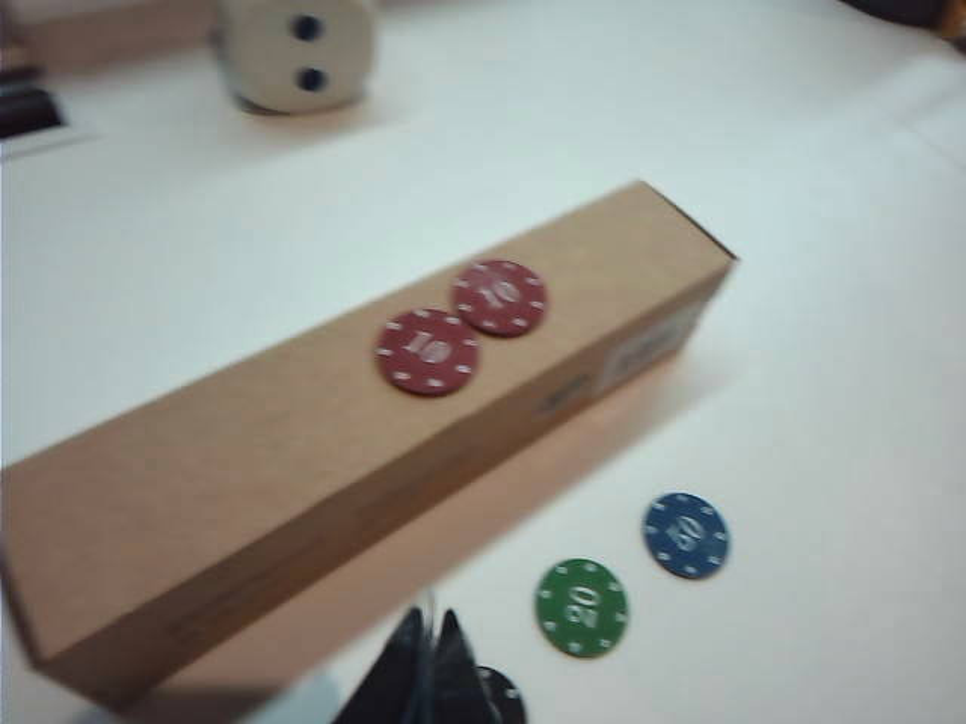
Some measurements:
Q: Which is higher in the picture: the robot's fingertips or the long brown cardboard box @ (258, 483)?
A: The long brown cardboard box @ (258, 483) is higher in the picture.
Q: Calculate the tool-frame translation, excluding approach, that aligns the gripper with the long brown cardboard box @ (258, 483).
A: It's 6.7 centimetres left and 6.0 centimetres down in the gripper's frame.
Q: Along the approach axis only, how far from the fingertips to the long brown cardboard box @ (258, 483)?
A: It's 10.7 centimetres.
